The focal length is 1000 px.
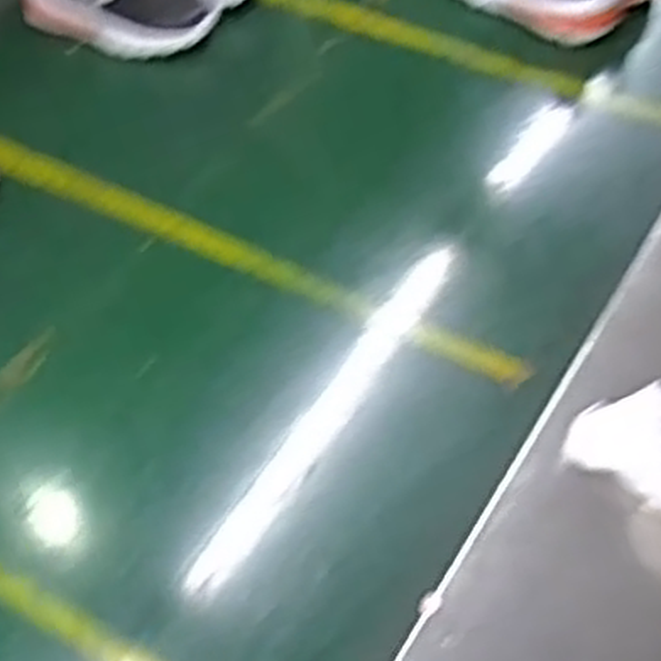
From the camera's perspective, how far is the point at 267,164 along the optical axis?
1.05m

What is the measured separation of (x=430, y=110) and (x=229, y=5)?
0.23 metres

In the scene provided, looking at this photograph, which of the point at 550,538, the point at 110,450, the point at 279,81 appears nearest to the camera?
the point at 550,538

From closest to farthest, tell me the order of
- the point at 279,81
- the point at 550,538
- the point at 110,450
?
the point at 550,538
the point at 110,450
the point at 279,81

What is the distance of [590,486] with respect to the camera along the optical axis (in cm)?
69.1

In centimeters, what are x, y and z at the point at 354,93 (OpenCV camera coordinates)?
(2.2, -23.9, 105.6)

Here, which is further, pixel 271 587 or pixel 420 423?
pixel 420 423

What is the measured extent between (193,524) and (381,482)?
168 millimetres

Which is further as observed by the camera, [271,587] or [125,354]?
[125,354]

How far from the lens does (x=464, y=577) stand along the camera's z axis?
64.8cm

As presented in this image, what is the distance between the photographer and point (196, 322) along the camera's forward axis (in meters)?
0.83

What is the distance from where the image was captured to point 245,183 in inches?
41.10

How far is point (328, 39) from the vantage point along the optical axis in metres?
1.06

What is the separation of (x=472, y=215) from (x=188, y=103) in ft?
1.06

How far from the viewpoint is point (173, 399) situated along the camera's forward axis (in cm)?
82.3

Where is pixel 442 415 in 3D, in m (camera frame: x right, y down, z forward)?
(0.087, 0.068, 0.804)

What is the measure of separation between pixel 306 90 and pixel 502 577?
58.0 cm

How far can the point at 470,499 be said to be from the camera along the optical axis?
2.287 feet

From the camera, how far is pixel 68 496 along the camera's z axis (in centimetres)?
77.3

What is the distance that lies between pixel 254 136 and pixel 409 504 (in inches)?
18.68

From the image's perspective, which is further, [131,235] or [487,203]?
[487,203]

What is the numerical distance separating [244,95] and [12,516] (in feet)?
1.67

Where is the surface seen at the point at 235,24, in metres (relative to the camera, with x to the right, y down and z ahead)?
(-0.101, -0.316, 1.074)
